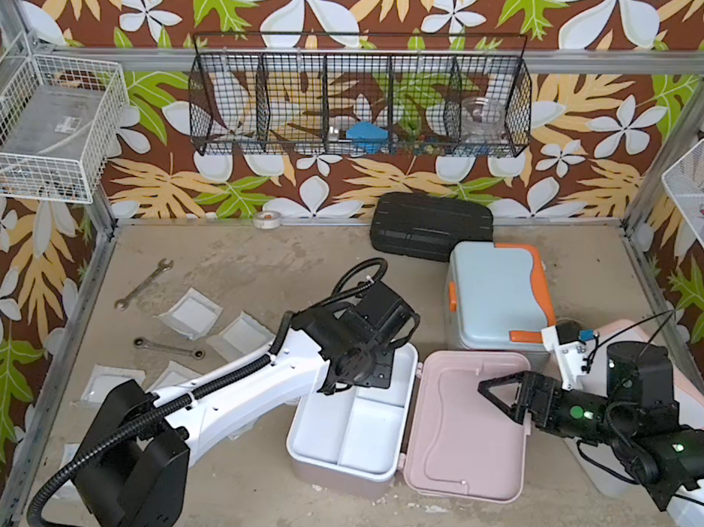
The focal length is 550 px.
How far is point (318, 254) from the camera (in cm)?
118.4
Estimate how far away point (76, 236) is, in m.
1.154
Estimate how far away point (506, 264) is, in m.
0.960
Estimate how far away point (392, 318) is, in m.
0.672
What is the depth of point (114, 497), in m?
0.463
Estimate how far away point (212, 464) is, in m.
0.896
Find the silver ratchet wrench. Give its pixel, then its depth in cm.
(141, 342), 103.1 cm
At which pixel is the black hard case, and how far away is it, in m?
(429, 225), 1.121 m
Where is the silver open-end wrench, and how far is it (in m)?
(163, 264), 1.156 m
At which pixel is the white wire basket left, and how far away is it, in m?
(42, 135), 0.866 m
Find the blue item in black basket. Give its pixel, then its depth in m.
(369, 138), 0.964 m
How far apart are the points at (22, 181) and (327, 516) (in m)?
0.673
